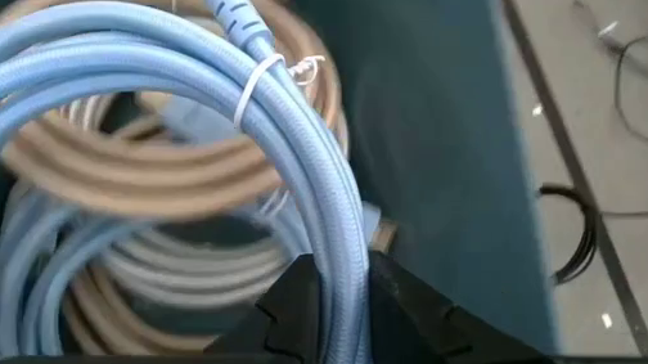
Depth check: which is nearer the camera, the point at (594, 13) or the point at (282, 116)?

the point at (282, 116)

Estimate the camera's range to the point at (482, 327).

66 mm

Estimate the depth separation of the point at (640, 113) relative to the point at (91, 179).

1481 mm

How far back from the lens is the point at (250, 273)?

176 mm

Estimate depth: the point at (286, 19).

195 mm

